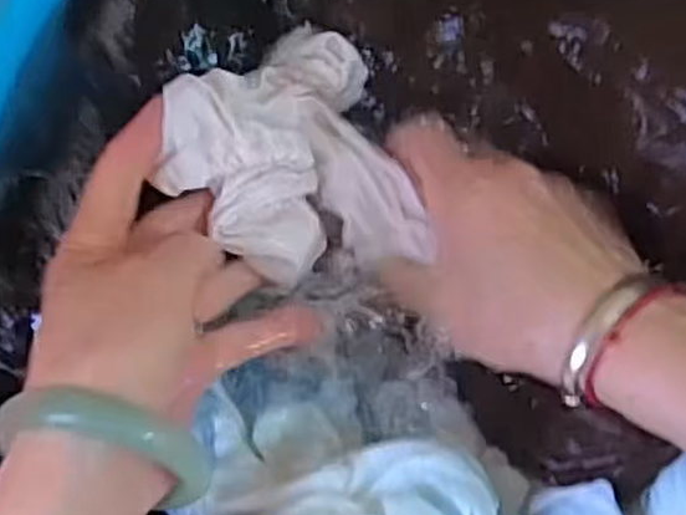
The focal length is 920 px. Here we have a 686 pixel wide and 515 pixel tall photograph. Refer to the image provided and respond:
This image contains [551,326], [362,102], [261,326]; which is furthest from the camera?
[362,102]

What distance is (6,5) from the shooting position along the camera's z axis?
0.387 metres

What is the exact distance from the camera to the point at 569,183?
1.220ft

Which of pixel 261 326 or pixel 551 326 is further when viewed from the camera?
pixel 261 326

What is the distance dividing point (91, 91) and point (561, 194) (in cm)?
19.8

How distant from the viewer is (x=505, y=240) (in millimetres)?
336

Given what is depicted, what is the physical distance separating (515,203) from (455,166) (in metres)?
0.032

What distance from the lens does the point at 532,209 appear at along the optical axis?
1.146ft

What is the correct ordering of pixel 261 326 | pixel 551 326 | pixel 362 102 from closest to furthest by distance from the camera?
pixel 551 326 < pixel 261 326 < pixel 362 102

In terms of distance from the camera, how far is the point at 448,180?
363 millimetres

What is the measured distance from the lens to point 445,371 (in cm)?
39.4

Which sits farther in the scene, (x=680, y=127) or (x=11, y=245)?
(x=11, y=245)

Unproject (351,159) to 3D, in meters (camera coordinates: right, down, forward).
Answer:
(0.003, -0.042, 0.399)

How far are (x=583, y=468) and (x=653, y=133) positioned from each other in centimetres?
13.6

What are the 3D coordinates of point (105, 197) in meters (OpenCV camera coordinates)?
(-0.086, -0.022, 0.331)

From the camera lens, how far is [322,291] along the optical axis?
368 mm

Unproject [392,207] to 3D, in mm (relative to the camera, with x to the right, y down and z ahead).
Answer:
(20, -21, 386)

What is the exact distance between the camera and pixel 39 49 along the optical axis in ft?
1.280

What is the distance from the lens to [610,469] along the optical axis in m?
0.369

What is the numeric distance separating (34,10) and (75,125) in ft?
0.174

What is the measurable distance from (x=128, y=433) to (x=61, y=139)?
16.5 centimetres
